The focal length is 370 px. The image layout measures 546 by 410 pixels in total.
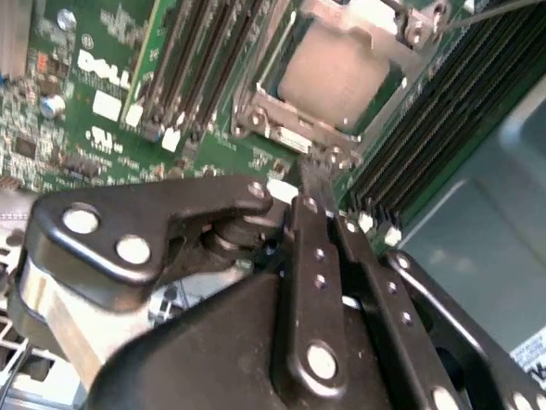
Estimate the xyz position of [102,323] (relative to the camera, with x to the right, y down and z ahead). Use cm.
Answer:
(-3.1, 2.1, 6.7)

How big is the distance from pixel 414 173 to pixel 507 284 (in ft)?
0.251

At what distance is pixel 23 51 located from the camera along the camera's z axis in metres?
0.174

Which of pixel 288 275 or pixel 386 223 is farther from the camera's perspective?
pixel 386 223

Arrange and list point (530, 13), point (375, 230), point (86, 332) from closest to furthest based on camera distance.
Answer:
point (86, 332), point (530, 13), point (375, 230)

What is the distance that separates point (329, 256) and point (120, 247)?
0.167ft

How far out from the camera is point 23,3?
0.162 metres

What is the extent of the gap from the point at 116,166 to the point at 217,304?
0.166m

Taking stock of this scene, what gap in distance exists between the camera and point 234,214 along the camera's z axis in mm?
103

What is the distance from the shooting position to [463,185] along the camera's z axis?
0.199 metres

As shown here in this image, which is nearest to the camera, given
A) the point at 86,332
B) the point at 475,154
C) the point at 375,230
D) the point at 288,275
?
the point at 86,332

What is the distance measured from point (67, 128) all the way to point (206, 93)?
8.2 centimetres

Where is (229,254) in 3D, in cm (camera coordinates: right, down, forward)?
(-1.3, 1.5, 11.0)

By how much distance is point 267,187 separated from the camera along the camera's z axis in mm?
130

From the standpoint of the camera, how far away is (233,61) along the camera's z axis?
175 mm

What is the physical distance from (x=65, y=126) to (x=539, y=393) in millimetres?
227

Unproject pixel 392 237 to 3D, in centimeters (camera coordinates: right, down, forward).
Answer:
(7.0, 1.9, 21.2)

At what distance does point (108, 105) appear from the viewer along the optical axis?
0.191 metres

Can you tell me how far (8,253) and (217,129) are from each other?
7.07 inches

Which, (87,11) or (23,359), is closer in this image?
(87,11)

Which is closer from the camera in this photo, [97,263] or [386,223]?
[97,263]

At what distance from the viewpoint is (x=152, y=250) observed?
0.072 meters

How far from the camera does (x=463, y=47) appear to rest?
16.8 centimetres
